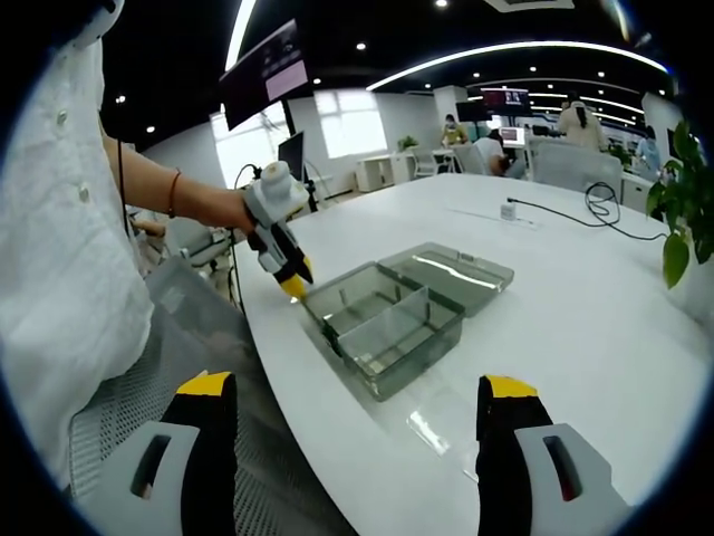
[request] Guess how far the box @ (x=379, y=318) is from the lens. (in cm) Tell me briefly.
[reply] Close to 22.4 cm.
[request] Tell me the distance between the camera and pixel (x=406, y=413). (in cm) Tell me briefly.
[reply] Approximately 17.7 cm.
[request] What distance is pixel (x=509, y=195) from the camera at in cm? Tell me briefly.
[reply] Around 66.9 cm.
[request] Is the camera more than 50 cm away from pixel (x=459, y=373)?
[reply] no
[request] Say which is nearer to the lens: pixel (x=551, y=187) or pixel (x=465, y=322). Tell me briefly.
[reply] Closer: pixel (x=465, y=322)
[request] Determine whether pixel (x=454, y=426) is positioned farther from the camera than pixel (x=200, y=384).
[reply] yes
